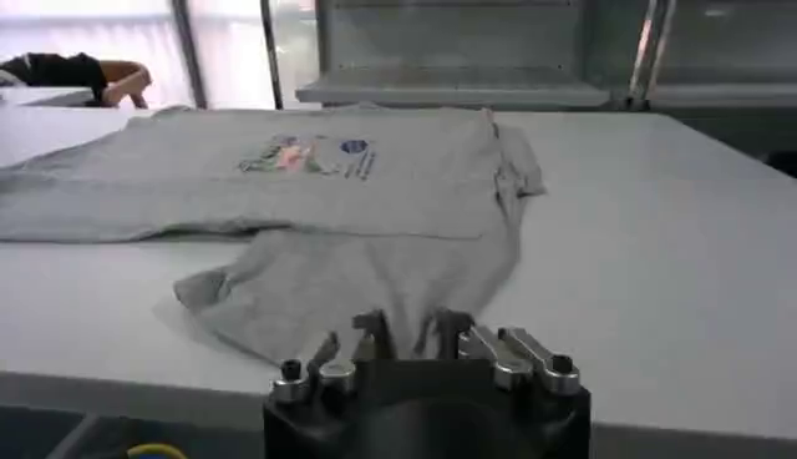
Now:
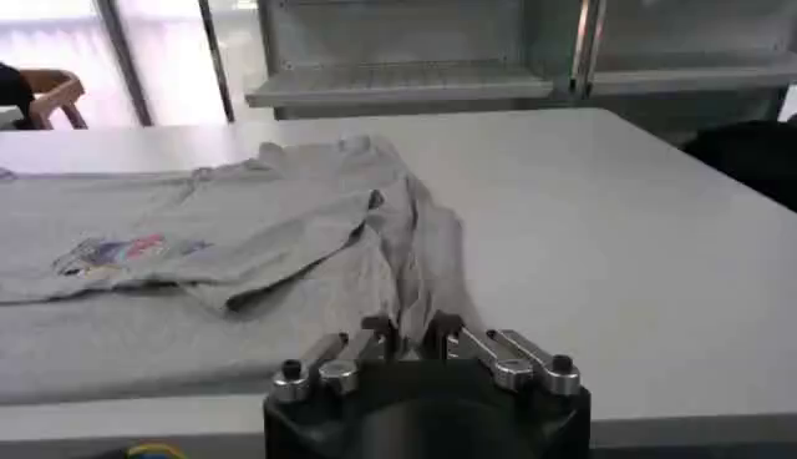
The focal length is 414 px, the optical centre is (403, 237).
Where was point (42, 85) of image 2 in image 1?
[115, 75]
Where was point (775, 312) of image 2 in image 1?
out of view
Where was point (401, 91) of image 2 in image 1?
[450, 94]
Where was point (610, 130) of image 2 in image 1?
[672, 136]
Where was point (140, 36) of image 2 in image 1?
[204, 33]
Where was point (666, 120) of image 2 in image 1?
[733, 140]
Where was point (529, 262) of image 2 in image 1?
[575, 258]
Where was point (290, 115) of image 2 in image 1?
hidden
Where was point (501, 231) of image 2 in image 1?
[545, 225]
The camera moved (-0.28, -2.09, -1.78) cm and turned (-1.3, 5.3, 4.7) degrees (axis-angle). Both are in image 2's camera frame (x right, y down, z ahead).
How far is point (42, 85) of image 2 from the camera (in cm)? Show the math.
Same point in image 1: (115, 75)
Lens distortion: small
Without the rotation = (115, 75) rotated by (1.3, -5.3, -4.7) degrees = (37, 79)
Shift in y = 79 - 85 = -6 px, too small to triangulate
Estimated depth ≈ 165.9 cm
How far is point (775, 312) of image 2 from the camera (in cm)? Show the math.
Same point in image 1: out of view, so can't triangulate
Estimated depth ≈ 26.6 cm
